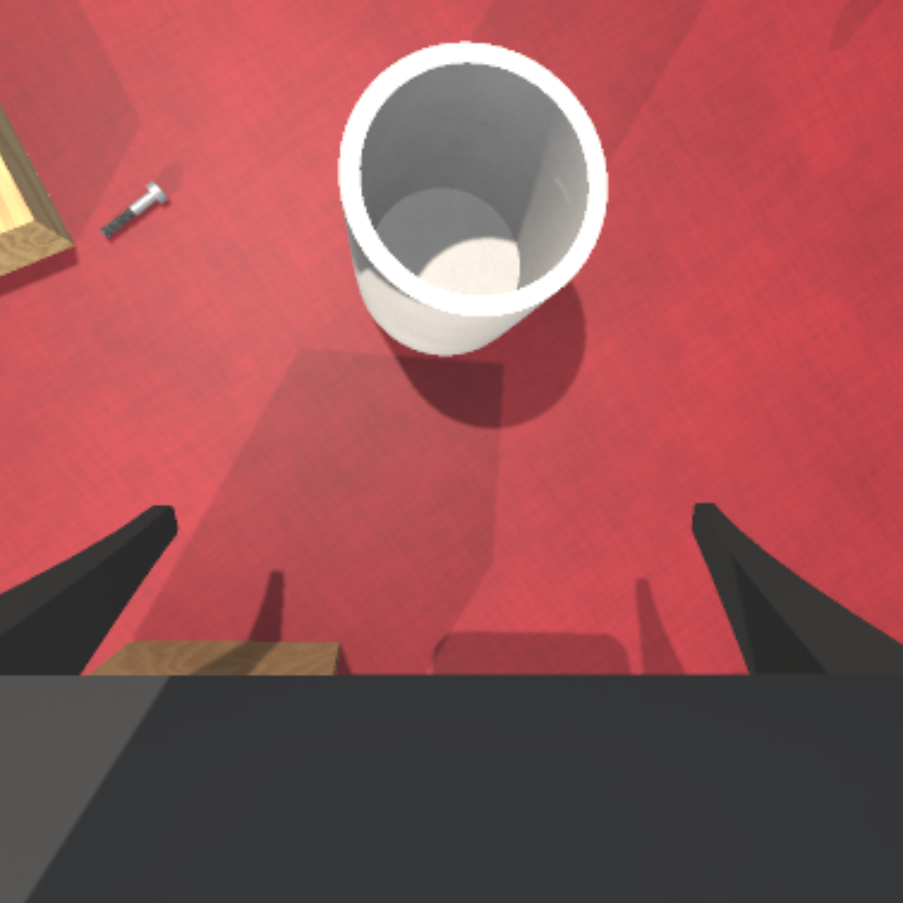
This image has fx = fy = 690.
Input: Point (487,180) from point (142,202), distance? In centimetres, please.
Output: around 9.4 cm
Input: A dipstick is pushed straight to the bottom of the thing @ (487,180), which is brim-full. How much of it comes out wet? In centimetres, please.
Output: around 6.7 cm
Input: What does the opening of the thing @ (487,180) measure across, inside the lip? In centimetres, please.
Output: around 4.5 cm
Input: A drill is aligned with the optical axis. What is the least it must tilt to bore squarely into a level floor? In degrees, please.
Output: around 6 degrees
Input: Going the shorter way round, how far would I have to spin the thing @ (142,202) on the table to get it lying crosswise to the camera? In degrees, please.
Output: around 41 degrees
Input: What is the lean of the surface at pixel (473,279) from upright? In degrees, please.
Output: around 90 degrees
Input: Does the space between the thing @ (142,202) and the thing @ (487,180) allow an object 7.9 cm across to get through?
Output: nope
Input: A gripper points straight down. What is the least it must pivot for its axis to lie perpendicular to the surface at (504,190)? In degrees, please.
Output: around 89 degrees
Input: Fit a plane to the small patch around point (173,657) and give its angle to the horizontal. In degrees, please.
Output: around 90 degrees
